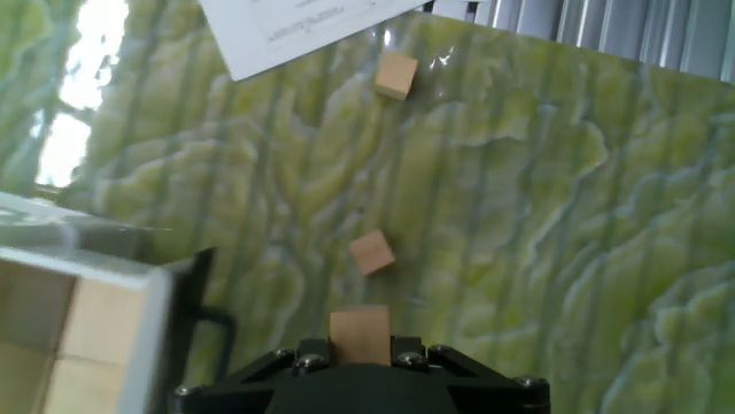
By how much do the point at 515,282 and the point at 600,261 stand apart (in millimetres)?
78

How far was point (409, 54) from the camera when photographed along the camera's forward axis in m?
0.469

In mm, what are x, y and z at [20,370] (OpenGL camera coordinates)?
(-206, -99, -305)

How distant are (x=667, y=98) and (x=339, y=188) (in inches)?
12.19

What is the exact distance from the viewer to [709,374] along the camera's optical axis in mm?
463

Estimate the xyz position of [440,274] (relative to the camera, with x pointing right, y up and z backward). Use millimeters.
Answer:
(62, -64, -461)

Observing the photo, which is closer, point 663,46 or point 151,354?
point 151,354

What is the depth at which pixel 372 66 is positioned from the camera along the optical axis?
1.535 ft

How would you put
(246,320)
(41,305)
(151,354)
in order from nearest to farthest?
(151,354)
(41,305)
(246,320)

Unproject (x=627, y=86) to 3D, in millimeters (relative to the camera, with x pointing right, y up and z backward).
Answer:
(233, 105, -474)

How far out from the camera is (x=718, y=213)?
470 mm

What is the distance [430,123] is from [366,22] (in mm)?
108

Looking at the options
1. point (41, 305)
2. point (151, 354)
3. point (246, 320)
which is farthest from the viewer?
point (246, 320)

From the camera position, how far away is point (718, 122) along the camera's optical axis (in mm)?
475

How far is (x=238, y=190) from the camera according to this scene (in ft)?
1.508

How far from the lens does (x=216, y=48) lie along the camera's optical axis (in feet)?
1.524

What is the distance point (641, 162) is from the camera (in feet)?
1.543

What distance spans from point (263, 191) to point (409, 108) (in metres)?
0.150

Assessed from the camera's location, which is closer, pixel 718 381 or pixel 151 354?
pixel 151 354

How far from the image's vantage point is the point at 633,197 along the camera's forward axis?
1.537ft

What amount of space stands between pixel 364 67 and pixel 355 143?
0.227 feet

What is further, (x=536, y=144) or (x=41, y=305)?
(x=536, y=144)

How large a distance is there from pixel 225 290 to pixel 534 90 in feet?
1.079
